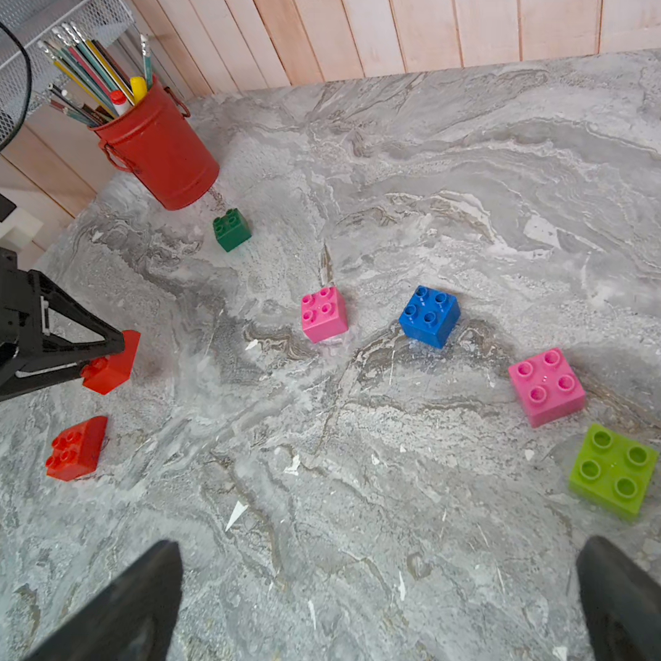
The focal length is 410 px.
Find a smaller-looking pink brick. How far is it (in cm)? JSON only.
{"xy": [544, 380], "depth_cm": 24.3}
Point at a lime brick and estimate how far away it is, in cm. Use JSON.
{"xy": [610, 478], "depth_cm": 20.6}
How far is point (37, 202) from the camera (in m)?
0.63
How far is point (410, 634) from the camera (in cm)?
21.9
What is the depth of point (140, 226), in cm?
56.8
